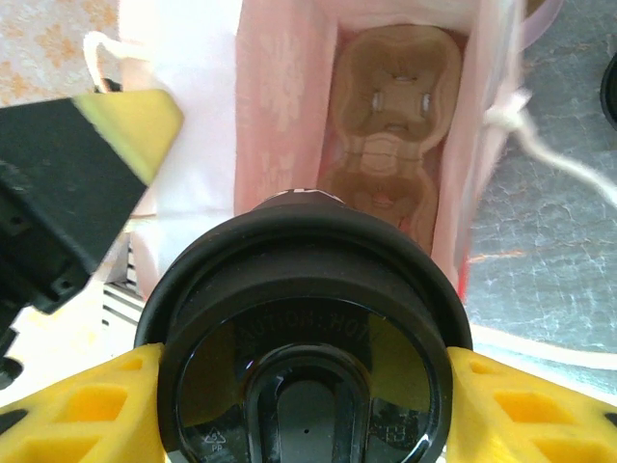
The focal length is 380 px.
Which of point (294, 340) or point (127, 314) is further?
point (127, 314)

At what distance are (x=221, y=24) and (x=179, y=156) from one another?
0.189 ft

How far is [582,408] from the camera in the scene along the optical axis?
68mm

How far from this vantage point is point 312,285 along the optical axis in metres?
0.07

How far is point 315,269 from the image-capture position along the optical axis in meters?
0.08

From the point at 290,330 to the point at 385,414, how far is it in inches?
1.20

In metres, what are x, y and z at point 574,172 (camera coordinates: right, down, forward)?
(0.228, -0.049, 0.326)

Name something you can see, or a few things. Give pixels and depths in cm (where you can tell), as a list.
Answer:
- takeout coffee [303,319]: 7.9 cm
- brown cardboard cup carrier [395,106]
- bag [280,106]

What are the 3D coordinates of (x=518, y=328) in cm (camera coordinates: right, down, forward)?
(19.6, 9.5, 35.6)

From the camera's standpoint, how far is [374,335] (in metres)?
0.08

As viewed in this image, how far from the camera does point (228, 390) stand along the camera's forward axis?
0.08 m

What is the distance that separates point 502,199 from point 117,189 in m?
0.34

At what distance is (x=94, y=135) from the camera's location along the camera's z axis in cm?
12.3

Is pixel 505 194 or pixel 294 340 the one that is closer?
pixel 294 340

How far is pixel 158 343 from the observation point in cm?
9.2

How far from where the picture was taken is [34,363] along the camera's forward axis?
2.046ft

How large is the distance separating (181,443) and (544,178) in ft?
1.18

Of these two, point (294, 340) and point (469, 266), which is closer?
point (294, 340)
